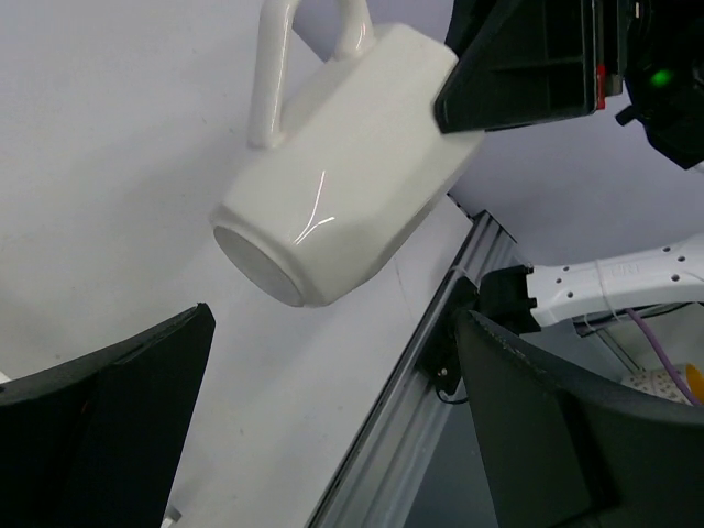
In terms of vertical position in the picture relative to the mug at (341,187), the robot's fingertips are further down.
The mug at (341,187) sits 4.8 centimeters from the gripper's fingertips.
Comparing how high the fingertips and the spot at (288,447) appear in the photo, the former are higher.
